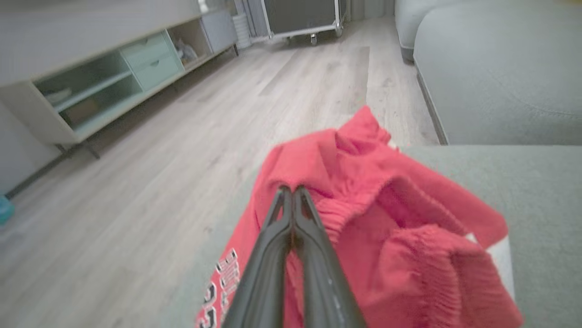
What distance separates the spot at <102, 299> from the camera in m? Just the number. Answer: 0.63
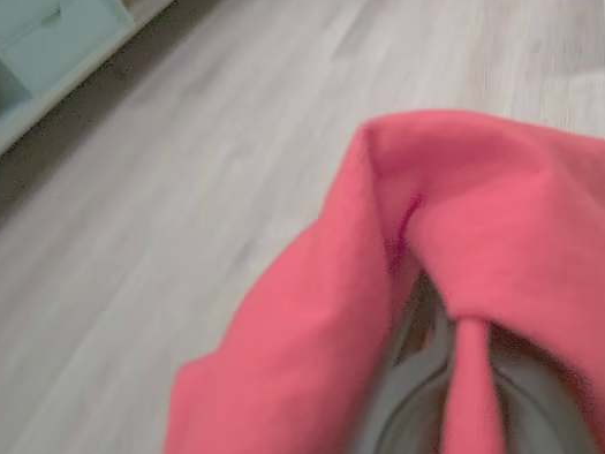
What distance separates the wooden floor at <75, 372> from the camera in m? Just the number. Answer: 1.10
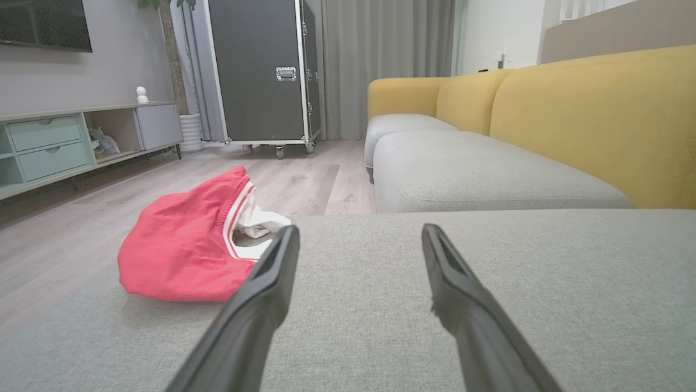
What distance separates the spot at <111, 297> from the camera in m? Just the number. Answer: 0.33
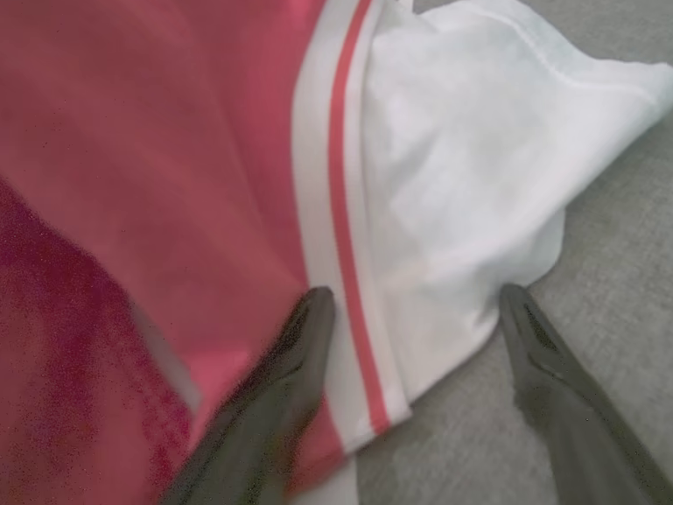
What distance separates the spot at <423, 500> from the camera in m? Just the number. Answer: 0.08
